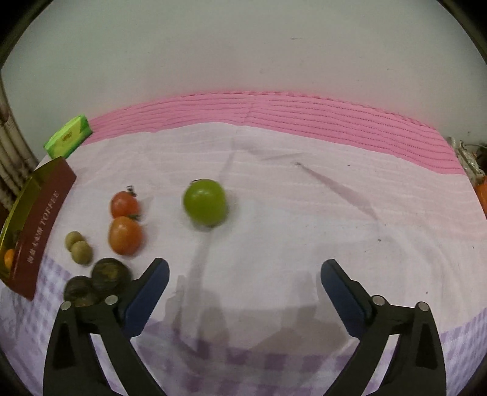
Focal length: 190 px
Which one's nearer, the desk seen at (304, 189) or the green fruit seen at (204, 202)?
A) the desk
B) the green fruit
B
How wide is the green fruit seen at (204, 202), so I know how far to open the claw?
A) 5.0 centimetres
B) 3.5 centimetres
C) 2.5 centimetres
B
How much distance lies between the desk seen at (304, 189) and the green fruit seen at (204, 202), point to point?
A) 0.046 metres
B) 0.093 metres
B
